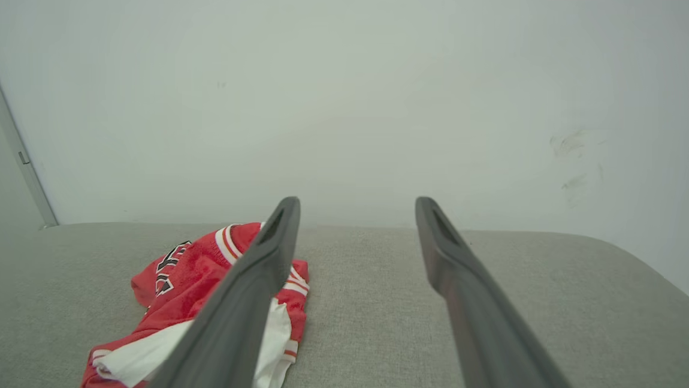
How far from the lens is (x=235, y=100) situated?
657mm

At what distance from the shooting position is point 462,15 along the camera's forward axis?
1.718 ft

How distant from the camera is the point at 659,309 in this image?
11.58 inches

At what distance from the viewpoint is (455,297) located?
2.94 inches

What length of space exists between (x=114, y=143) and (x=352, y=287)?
77.0 cm

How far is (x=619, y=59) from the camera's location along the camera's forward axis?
19.76 inches

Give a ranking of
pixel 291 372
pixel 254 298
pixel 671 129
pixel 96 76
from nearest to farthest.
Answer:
pixel 254 298 → pixel 291 372 → pixel 671 129 → pixel 96 76

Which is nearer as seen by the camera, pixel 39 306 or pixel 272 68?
pixel 39 306

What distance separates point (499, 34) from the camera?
524 mm

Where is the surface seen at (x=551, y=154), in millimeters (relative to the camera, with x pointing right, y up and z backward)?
(429, 82, -583)

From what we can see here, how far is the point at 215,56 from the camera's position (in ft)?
2.068

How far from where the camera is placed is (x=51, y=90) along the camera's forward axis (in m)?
0.730

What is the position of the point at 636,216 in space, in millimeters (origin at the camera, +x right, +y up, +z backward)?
(641, -49, -598)

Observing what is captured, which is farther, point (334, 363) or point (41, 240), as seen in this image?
point (41, 240)

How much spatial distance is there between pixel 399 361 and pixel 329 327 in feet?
0.248

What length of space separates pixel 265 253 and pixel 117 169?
3.009 feet

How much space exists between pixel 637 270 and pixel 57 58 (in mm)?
1225

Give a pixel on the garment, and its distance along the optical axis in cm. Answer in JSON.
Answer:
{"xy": [187, 294], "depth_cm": 27.4}
